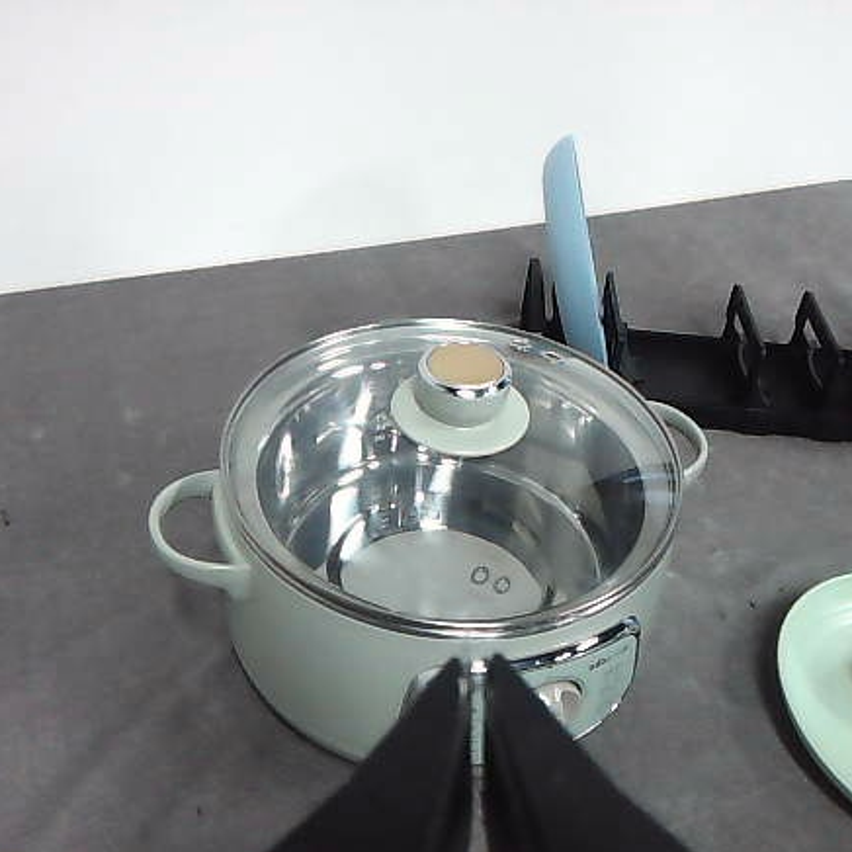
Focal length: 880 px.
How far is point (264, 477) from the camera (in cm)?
46.5
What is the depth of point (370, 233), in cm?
91.8
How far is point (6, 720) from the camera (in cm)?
48.3
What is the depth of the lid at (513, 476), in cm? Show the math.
Real size ~ 23.8 cm
Edges: (223, 476), (681, 476)
Size in the image = 681 - 223 = 458 px
Depth = focal length * real size / size in the image = 880 * 23.8 / 458 = 45.7 cm
